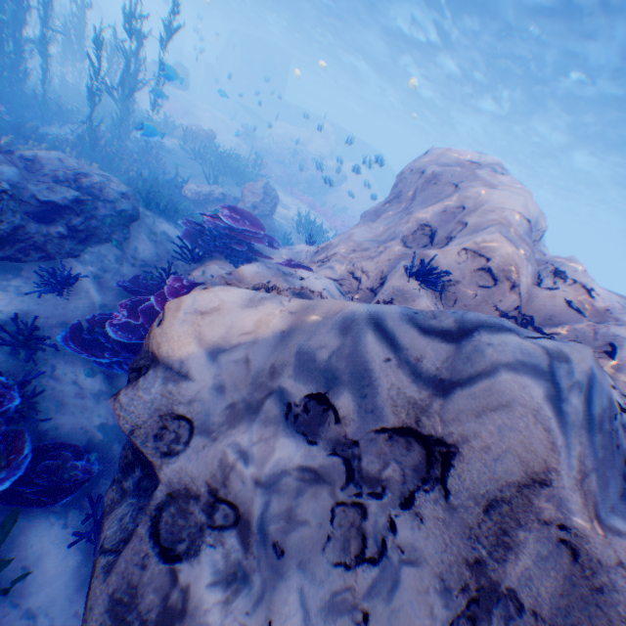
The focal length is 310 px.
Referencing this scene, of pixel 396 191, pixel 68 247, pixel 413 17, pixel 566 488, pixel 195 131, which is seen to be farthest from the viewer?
pixel 413 17

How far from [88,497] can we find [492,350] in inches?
193

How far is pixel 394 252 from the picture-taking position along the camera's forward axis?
577 cm

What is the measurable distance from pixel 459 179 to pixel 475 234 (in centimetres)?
206

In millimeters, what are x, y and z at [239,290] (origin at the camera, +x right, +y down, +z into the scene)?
(-820, -255, 3475)

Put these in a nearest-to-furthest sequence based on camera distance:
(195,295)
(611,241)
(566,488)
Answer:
1. (566,488)
2. (195,295)
3. (611,241)

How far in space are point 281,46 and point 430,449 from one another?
58447mm

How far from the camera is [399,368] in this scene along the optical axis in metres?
2.65

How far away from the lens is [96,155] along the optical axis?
10.9 metres

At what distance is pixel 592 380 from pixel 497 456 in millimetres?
929

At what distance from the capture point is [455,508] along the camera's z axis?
2.22 m

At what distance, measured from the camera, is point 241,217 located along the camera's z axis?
6.54 metres

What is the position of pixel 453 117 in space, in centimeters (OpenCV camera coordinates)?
(1540, -2141, 3434)

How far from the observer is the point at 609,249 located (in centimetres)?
6347

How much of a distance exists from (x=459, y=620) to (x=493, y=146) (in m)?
45.4

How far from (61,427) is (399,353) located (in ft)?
14.2

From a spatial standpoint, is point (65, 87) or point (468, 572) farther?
point (65, 87)

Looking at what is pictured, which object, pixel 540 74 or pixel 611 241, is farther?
pixel 611 241

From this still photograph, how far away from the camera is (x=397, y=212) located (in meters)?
7.46

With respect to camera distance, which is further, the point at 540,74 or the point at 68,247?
the point at 540,74

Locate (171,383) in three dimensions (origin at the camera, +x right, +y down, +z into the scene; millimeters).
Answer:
(-1299, 652, 2877)

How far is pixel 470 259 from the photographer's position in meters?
5.02

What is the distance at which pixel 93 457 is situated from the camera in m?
3.88
